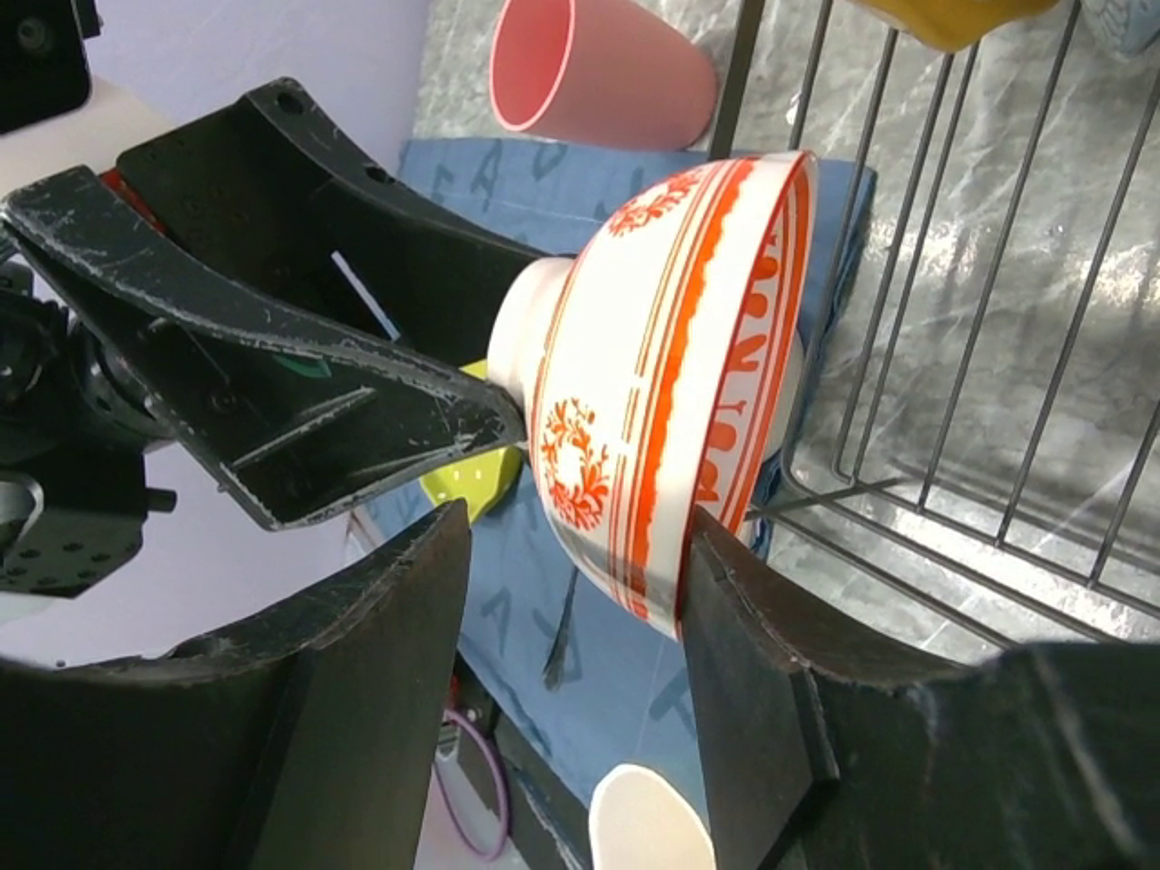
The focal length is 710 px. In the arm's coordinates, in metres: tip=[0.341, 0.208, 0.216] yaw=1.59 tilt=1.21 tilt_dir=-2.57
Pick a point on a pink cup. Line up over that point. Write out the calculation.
Pink cup: at (586, 71)
Going straight down, the gripper lands at: (568, 519)
Error right in the image ~ -0.135 m (as if seen from straight overhead; perspective puts the point's pixel right of the landing spot)
Error up in the image ~ 0.191 m
Image right, in the arm's axes = (cos(yaw), sin(yaw)) = (cos(1.59), sin(1.59)) = (-0.019, 1.000)
Image up, in the arm's axes = (-sin(yaw), cos(yaw)) = (-1.000, -0.019)
Move = error right * image right + error up * image up = -0.135 * (-0.019, 1.000) + 0.191 * (-1.000, -0.019) = (-0.188, -0.139) m
New position = tip + move = (0.341, 0.208) + (-0.188, -0.139) = (0.153, 0.069) m
Distance to move = sqrt((-0.188)**2 + (-0.139)**2) = 0.234 m
Lined up to begin with (within 0.02 m)? 0.234 >= 0.02, so no
